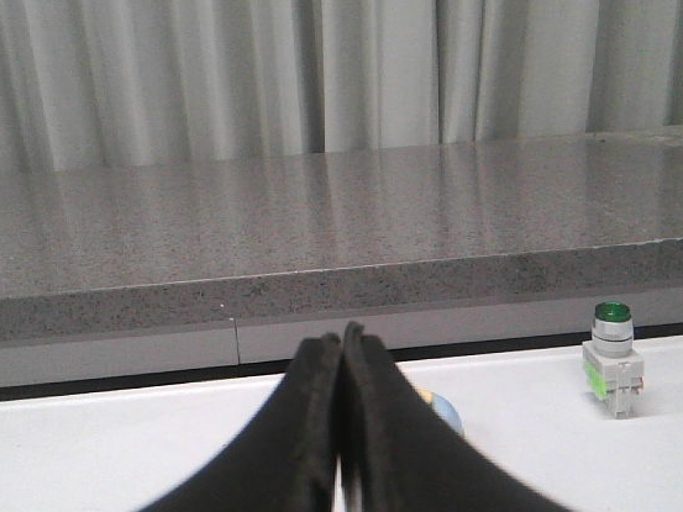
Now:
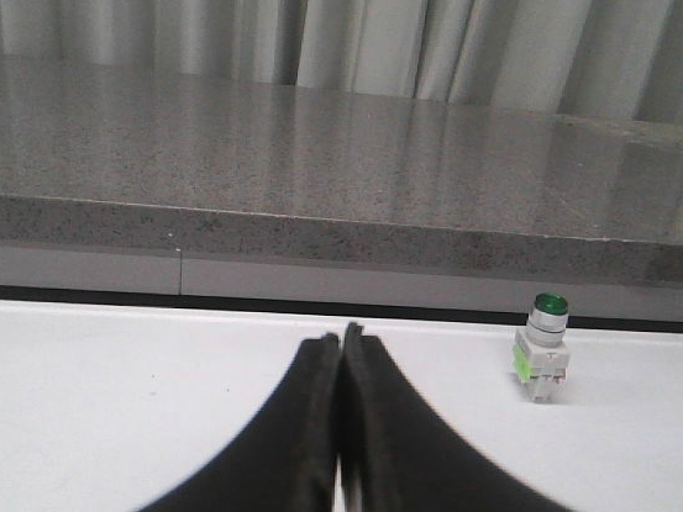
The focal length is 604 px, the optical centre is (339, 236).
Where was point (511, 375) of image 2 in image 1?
[588, 394]
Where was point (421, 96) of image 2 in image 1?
[448, 141]
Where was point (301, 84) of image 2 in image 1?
[330, 150]
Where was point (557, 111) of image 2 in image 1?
[586, 130]
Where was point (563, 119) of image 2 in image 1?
[595, 136]
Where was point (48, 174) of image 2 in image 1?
[103, 268]
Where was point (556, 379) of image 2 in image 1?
[634, 390]
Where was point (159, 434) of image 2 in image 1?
hidden
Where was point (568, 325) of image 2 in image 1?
[638, 334]
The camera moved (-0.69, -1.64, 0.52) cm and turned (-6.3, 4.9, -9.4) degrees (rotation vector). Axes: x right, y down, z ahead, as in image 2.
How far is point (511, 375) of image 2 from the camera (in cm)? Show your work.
In image 1: (588, 394)
Lens distortion: small
Corrected for the turn = (588, 394) rotated by (6.3, -4.9, 9.4) degrees = (502, 354)
Disparity in y = 354 − 375 = -21 px
Pixels from centre = 354 − 236 = 118 px
Depth = (focal length × move down − pixels from centre × move ahead) ÷ disparity = (604 × (-1.64) − 118 × 0.52) ÷ (-21) = (-990.56 − 61.36) ÷ (-21) = -1051.92 ÷ (-21) = 50.1 cm
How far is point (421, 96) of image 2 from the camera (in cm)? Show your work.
In image 1: (448, 141)
Lens distortion: small
Corrected for the turn = (448, 141) rotated by (6.3, -4.9, 9.4) degrees = (417, 89)
Disparity in y = 89 − 96 = -7 px, too small to triangulate
Estimated depth ≈ 111.7 cm
